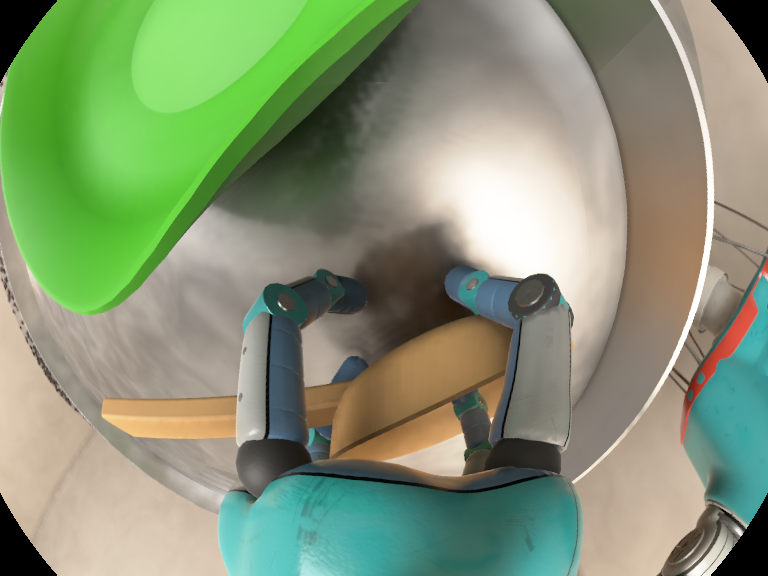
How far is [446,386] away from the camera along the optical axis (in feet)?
0.205

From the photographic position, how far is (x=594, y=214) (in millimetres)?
102

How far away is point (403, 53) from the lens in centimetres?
7.8

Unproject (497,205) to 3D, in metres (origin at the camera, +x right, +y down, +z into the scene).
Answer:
(0.051, -0.037, 0.106)

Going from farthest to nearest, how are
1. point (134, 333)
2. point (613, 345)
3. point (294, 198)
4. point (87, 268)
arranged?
point (134, 333)
point (613, 345)
point (294, 198)
point (87, 268)

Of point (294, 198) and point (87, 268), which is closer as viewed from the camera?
point (87, 268)

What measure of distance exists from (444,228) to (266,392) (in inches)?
3.77

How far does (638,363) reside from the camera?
0.107m

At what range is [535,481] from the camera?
0.027 meters

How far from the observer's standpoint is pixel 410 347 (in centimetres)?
8.0

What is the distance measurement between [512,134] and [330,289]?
3.95 inches

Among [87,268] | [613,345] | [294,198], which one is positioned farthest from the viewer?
[613,345]

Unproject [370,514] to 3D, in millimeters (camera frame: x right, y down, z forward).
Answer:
(-2, 26, 22)

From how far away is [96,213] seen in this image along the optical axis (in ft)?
0.221

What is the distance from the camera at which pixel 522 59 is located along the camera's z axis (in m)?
0.073

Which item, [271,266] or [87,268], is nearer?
[87,268]

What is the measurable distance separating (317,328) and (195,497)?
0.641 m

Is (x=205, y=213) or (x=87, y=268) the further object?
(x=205, y=213)

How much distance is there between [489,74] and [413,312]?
4.73 inches

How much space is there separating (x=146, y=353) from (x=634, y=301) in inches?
15.29

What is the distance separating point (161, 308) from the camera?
0.474 feet

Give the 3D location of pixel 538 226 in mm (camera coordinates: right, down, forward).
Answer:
(74, -29, 108)

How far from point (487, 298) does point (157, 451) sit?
0.664 metres
